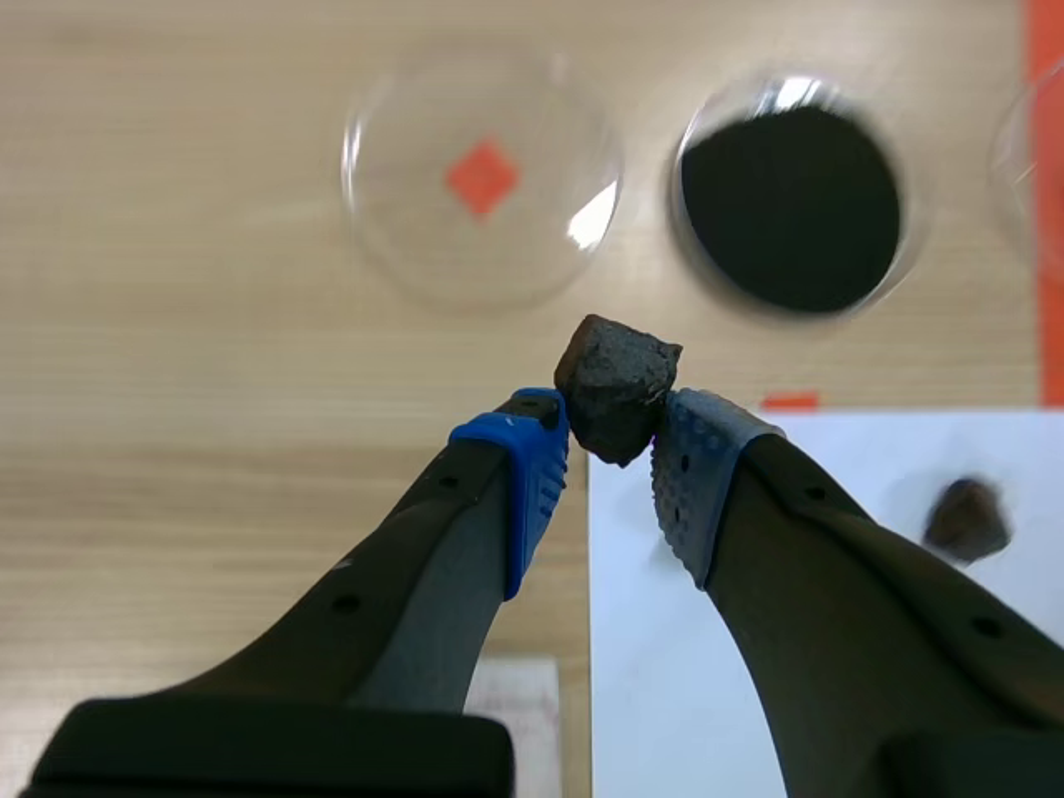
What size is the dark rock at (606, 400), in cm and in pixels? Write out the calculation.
True span ≈ 2.9 cm
Endpoints: (588, 449), (633, 329)
Apparent span = √((633 - 588)² + (449 - 329)²) = 128 px
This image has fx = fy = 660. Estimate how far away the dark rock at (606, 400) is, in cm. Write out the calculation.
Depth = focal length · true span / apparent span = 660 · 2.9 / 128 = 15.0 cm
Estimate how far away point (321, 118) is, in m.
0.206
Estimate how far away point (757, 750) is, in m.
0.211
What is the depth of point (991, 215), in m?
0.224
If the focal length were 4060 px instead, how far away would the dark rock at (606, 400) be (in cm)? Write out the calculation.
Depth = focal length · true span / apparent span = 4060 · 2.9 / 128 = 92.0 cm
